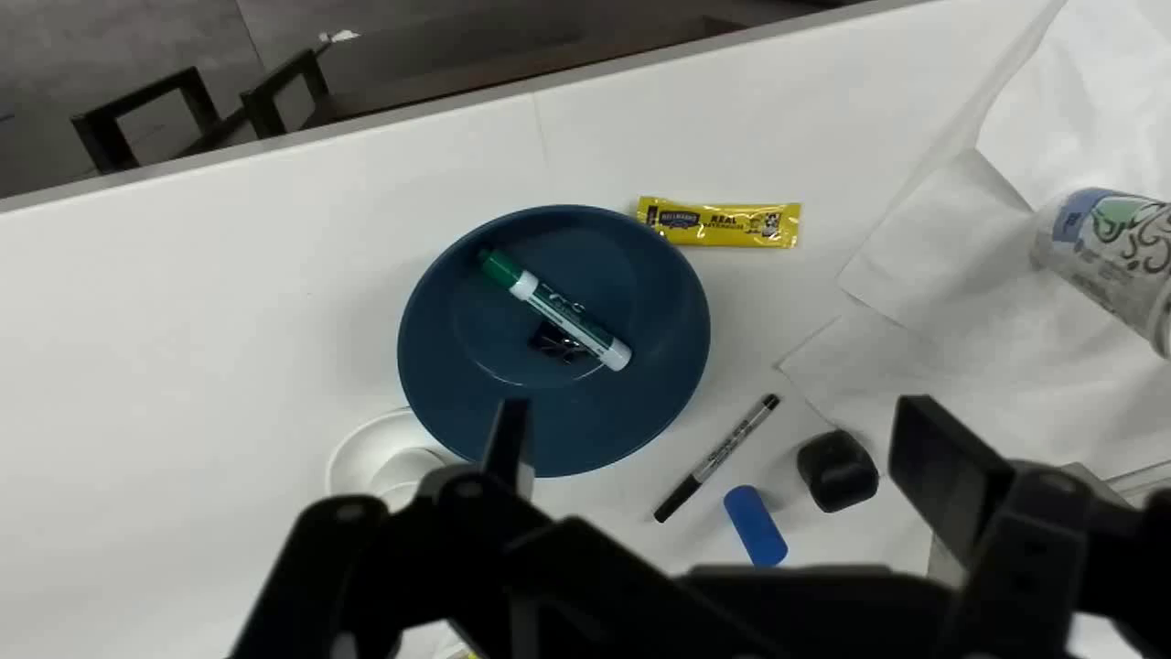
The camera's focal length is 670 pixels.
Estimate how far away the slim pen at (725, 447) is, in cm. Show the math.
Physical size ≈ 13.8 cm
Edge pixels: (656, 520), (776, 394)
Apparent size = sqrt((776 - 656)^2 + (520 - 394)^2) = 174 px
Depth = focal length * physical size / apparent size = 670 * 13.8 / 174 = 53.1 cm
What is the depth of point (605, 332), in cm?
43.3
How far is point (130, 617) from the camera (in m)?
0.498
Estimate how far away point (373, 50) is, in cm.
110.1
